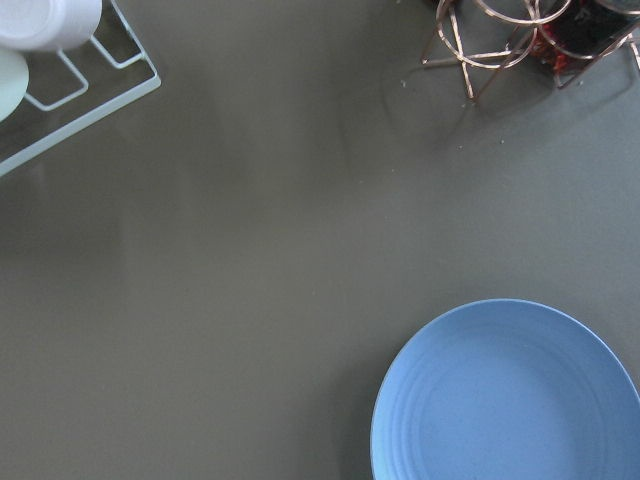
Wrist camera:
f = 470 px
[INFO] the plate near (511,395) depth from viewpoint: 39.1 cm
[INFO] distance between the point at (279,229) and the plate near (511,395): 24.2 cm
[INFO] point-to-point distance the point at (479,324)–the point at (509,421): 8.3 cm
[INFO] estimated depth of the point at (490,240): 41.8 cm
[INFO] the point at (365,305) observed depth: 40.2 cm
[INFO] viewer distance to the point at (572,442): 38.2 cm
